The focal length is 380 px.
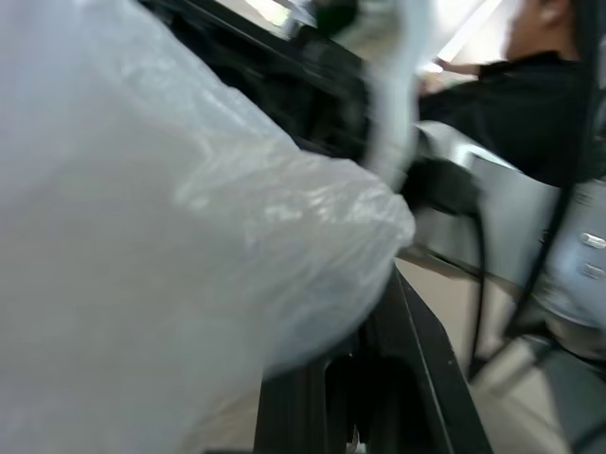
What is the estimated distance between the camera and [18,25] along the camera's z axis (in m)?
0.088

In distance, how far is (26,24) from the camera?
8.8 centimetres

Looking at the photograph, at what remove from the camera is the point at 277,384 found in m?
0.061

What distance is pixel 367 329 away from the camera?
66 mm

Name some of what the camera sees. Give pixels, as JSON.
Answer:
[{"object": "bag", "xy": [142, 236]}]

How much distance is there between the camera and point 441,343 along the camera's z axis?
0.066 meters

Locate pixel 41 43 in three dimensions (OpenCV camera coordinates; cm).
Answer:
(-6.3, -4.6, 8.8)

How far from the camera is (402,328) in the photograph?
0.216 ft

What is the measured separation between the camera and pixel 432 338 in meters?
0.066

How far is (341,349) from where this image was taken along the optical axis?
64 mm

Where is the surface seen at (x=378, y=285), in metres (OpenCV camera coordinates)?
(0.014, 0.010, 0.071)

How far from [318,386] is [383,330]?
1.5cm
